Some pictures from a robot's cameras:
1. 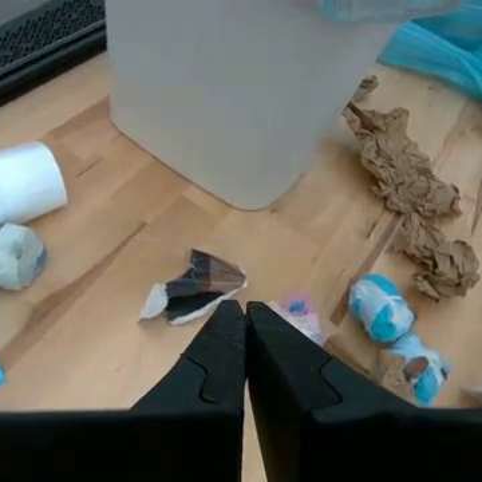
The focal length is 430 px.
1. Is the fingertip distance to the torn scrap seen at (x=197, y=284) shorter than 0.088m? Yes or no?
no
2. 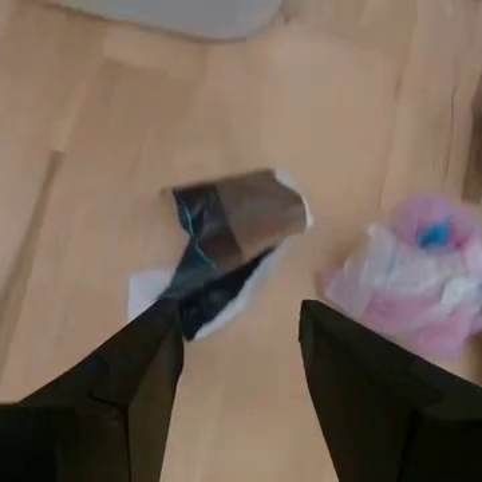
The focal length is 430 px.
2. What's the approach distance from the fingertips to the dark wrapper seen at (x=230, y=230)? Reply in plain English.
The forward offset of the dark wrapper seen at (x=230, y=230) from the gripper's fingertips along the gripper's axis is 0.041m.
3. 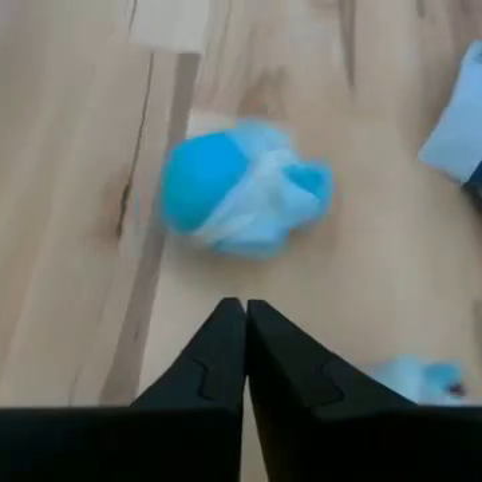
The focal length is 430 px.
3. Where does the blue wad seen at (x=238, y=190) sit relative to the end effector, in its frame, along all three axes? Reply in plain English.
Your fingertips get to the blue wad seen at (x=238, y=190) if you move the hand 0.000m to the left, 0.024m up and 0.039m forward.
